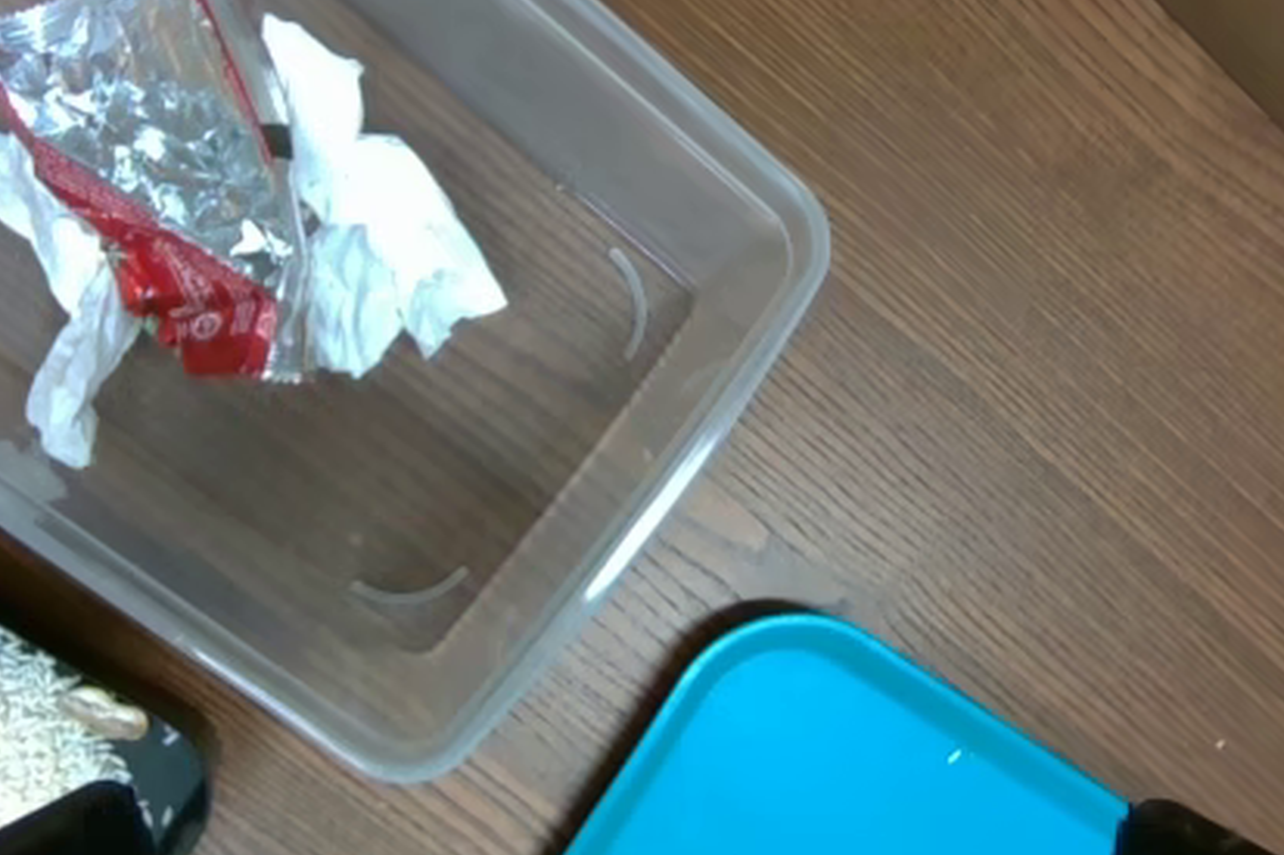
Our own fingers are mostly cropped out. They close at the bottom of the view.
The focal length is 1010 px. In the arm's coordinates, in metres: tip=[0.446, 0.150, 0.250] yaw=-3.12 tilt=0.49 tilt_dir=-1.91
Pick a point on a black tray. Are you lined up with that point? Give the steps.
Black tray: pixel (169, 775)
Where the gripper would land: (494, 579)
Offset right in the image ≈ -0.103 m
Offset up in the image ≈ -0.062 m
Image right, in the arm's axes = (cos(yaw), sin(yaw)) = (cos(-3.12), sin(-3.12)) = (-1.000, -0.022)
Image up, in the arm's axes = (-sin(yaw), cos(yaw)) = (0.022, -1.000)
Move = offset right × image right + offset up × image up = -0.103 × (-1.000, -0.022) + (-0.062) × (0.022, -1.000) = (0.102, 0.064) m
Target = tip + move = (0.446, 0.150) + (0.102, 0.064) = (0.548, 0.214) m
Distance to move = √(0.102² + 0.064²) = 0.120 m
Lined up (within 0.02 m)? 0.120 ≥ 0.02, so no
